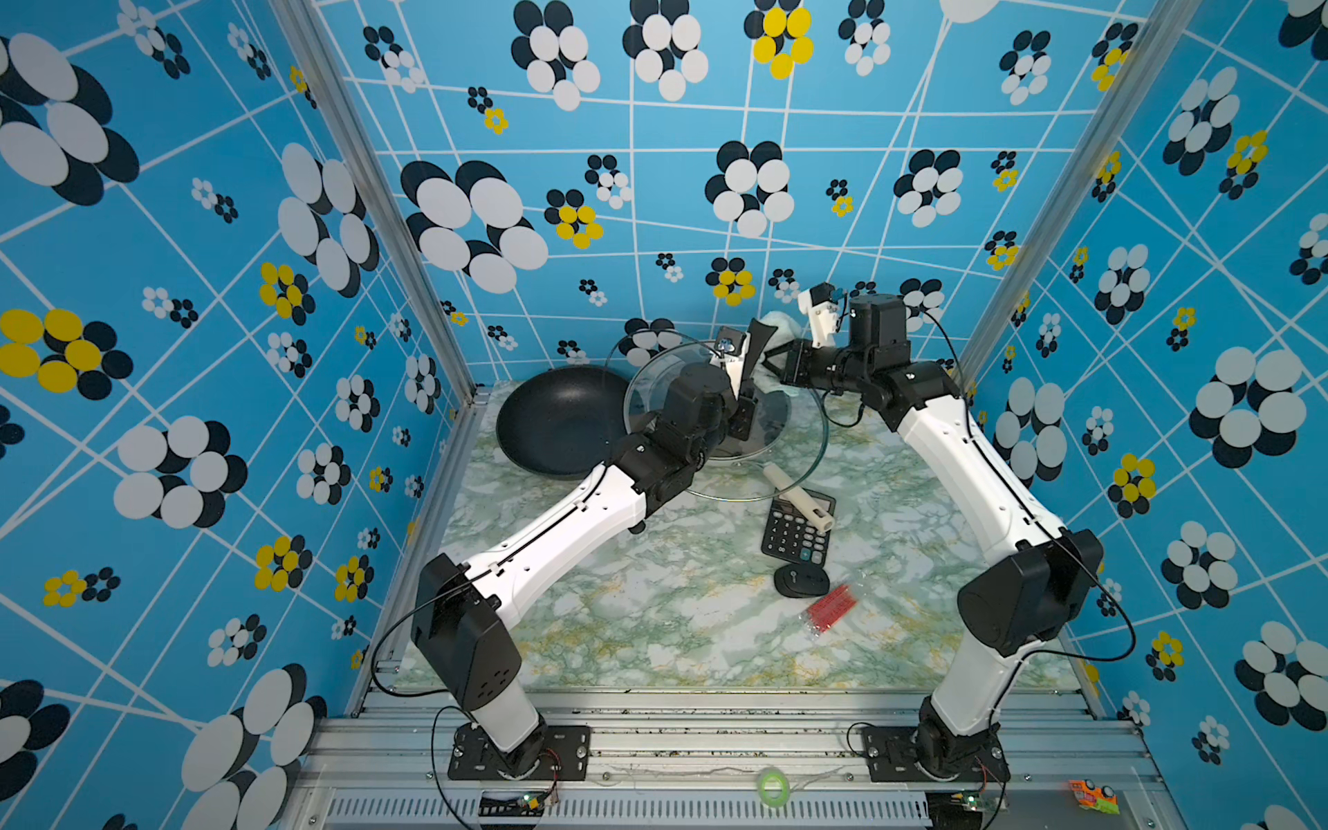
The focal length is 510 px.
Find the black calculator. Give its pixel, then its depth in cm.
(792, 523), 97.5 cm
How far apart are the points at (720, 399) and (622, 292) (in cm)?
60.9
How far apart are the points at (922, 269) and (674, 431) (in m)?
0.748
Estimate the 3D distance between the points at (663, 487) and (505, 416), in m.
0.652
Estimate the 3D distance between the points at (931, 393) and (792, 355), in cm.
19.1
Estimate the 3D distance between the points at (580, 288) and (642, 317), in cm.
14.4
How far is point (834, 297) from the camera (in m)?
0.705
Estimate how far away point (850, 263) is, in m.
1.017
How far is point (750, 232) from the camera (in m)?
0.971
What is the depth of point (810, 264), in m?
1.022
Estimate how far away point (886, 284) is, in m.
1.058
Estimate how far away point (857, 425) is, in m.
0.700
